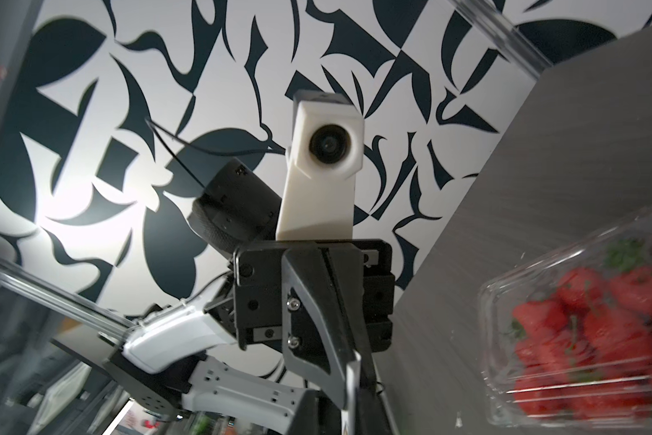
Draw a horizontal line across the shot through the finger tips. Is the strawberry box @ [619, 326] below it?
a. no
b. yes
a. no
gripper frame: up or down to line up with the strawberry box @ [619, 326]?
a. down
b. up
a. down
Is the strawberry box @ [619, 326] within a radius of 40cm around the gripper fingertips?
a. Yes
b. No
a. Yes
